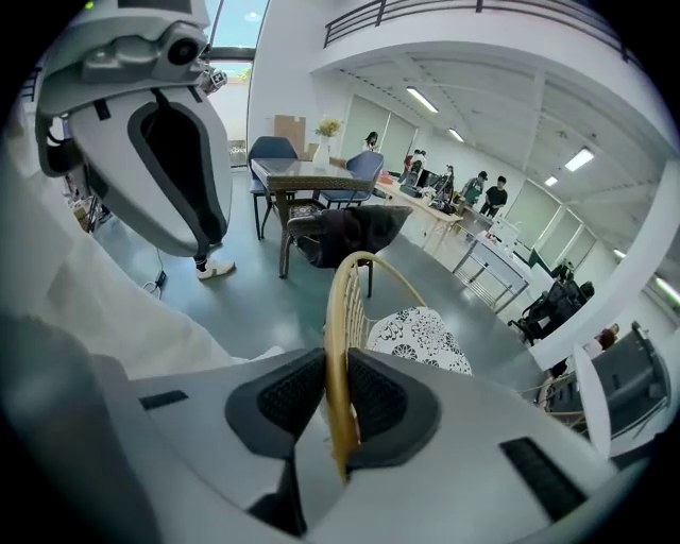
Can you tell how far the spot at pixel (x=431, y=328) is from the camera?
430 mm
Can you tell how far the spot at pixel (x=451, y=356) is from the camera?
382 mm
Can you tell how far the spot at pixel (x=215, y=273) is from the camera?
1075 mm
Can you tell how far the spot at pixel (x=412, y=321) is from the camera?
428 mm
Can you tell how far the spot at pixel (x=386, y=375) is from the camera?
65 mm
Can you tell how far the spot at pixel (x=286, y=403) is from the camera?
62 mm
